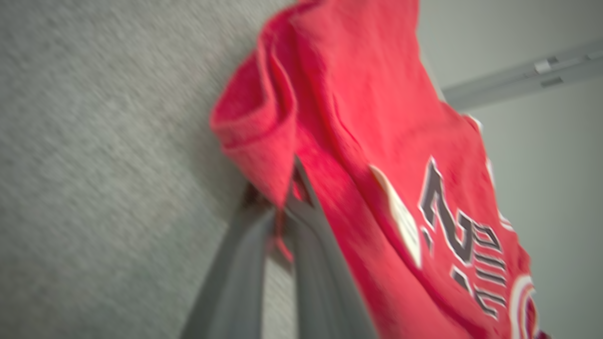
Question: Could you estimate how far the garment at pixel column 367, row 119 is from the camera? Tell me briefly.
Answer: Its depth is about 15.9 cm.

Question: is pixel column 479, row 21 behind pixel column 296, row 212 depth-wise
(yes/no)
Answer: Yes.

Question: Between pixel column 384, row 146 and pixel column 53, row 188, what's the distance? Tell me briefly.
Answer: Approximately 14.7 cm.

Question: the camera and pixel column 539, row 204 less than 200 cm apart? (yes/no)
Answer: Yes.

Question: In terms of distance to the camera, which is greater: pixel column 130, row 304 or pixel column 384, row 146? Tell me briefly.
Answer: It's pixel column 384, row 146.

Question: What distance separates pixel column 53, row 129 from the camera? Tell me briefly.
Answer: Estimated at 6.5 cm.

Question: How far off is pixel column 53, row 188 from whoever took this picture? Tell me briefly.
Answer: Depth: 6.4 cm.

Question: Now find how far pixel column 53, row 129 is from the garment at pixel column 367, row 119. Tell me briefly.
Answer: My estimate is 13.4 cm.

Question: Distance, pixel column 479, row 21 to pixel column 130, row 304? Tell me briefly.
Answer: About 71.8 cm, straight-line.

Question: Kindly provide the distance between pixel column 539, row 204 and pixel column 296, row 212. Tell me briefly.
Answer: Looks like 97.7 cm.

